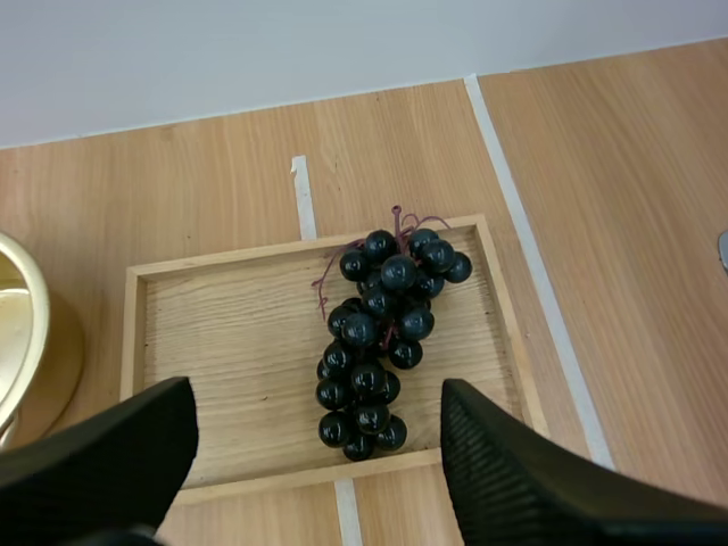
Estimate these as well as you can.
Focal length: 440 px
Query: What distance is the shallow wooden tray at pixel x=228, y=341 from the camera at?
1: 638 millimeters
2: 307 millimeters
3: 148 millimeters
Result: 2: 307 millimeters
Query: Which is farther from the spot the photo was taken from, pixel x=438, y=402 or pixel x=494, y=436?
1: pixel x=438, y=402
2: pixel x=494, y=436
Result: 1: pixel x=438, y=402
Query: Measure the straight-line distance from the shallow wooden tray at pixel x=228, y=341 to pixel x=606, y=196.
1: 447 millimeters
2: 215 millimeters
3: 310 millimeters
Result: 3: 310 millimeters
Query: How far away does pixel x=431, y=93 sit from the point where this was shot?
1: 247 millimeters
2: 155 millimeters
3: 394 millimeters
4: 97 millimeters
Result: 3: 394 millimeters
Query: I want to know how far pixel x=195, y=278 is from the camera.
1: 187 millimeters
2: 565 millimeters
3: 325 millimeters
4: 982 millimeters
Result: 3: 325 millimeters
